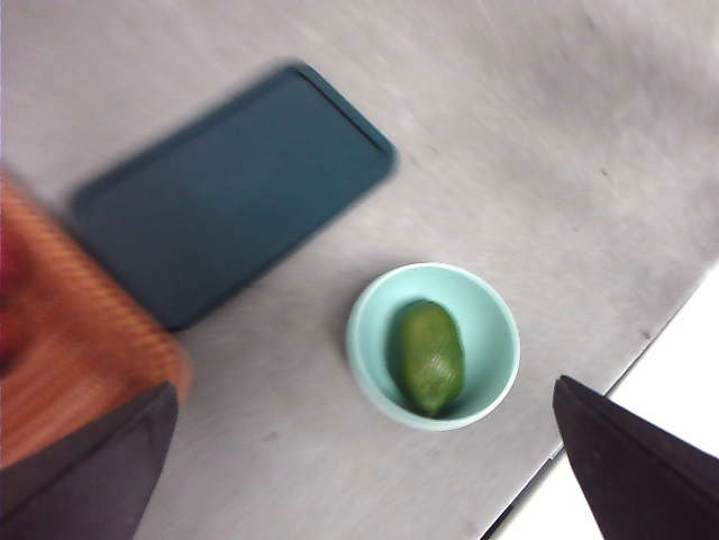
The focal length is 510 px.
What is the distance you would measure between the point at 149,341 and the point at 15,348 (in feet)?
0.378

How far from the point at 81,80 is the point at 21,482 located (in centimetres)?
51.2

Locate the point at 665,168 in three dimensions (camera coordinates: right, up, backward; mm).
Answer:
(287, 99, -495)

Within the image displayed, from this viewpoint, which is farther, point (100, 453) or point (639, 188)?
point (639, 188)

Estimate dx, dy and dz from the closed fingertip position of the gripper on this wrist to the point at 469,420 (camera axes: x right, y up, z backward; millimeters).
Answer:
(66, -70, -218)

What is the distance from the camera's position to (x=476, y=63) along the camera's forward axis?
532mm

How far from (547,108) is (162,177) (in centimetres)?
37.6

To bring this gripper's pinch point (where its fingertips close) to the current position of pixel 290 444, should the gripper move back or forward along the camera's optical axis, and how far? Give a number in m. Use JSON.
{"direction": "forward", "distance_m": 0.254}

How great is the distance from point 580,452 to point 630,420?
1.5 cm

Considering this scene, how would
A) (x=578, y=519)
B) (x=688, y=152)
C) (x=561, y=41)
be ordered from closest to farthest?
(x=578, y=519)
(x=688, y=152)
(x=561, y=41)

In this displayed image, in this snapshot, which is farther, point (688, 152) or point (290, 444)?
point (688, 152)

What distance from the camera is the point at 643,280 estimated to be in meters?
0.448

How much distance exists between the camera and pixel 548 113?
0.512 metres

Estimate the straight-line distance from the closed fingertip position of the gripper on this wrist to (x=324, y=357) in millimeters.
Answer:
287

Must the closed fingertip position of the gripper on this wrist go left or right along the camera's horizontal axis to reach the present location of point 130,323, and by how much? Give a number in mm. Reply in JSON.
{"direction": "left", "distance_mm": 157}

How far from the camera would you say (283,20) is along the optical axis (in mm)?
535

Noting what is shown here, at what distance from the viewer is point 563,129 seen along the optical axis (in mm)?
505

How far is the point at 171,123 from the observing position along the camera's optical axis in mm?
478

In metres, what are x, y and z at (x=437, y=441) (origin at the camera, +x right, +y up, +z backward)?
(0.053, -0.129, -0.387)

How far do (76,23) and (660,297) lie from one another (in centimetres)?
61.3

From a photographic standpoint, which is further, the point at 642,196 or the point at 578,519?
the point at 642,196

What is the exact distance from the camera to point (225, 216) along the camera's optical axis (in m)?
0.442

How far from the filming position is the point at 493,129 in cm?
50.1

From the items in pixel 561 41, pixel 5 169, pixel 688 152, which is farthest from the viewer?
pixel 561 41

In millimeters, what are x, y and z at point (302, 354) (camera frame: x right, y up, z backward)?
(-52, -67, -404)

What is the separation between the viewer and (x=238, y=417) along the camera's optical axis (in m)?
0.382

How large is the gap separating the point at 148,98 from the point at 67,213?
13.4 centimetres
